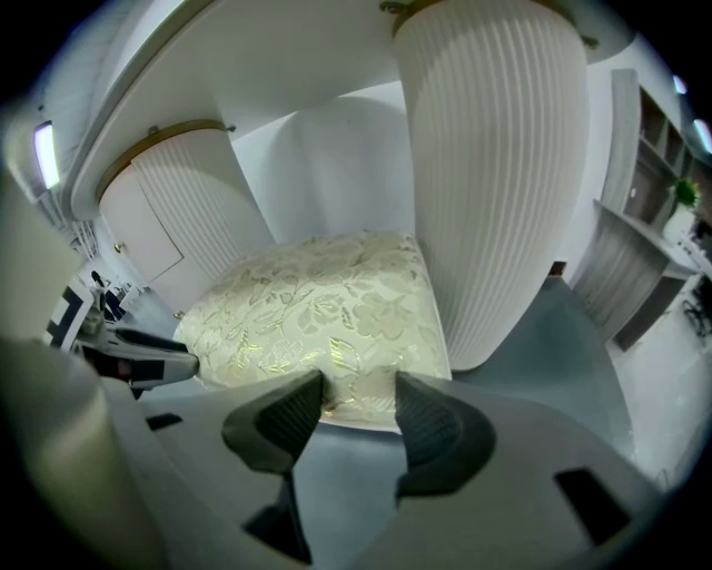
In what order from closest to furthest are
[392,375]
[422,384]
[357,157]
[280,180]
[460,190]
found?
[422,384] → [392,375] → [460,190] → [357,157] → [280,180]

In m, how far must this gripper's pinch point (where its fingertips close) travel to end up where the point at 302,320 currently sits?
0.050

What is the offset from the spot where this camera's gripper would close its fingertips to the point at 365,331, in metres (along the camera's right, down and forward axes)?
(0.013, -0.022, 0.011)

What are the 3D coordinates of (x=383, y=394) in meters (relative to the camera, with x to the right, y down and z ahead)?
(0.018, 0.072, 0.101)

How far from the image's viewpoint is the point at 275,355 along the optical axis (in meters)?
0.115

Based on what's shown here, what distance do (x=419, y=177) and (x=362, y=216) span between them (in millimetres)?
402

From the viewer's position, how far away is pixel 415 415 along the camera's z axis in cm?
7.8

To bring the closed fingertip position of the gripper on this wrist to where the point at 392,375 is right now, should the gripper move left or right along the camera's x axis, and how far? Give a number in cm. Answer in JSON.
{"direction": "right", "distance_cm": 3.0}

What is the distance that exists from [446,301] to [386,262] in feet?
0.644

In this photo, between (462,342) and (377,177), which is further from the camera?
(377,177)

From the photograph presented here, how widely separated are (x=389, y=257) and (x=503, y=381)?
1.801 feet

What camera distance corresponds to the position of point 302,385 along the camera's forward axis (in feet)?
0.269

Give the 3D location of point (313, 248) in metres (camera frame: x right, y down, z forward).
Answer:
(-0.052, -0.045, 0.190)

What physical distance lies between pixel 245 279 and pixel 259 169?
64.0cm

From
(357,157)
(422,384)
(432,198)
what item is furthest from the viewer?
(357,157)

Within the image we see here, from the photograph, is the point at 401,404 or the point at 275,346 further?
the point at 275,346

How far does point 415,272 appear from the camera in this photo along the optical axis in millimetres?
147

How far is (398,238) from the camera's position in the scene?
18.7 cm

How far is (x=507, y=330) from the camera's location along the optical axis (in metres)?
0.288

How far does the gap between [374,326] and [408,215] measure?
572 millimetres

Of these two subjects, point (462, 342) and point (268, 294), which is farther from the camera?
point (462, 342)

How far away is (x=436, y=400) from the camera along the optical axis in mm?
65

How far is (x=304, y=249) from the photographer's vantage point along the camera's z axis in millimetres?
192

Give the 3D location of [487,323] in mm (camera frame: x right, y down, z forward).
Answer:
(242, 66, 261)

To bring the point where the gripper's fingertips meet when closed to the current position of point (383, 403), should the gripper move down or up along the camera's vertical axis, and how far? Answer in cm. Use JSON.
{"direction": "down", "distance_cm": 2.7}

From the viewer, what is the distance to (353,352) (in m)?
0.110
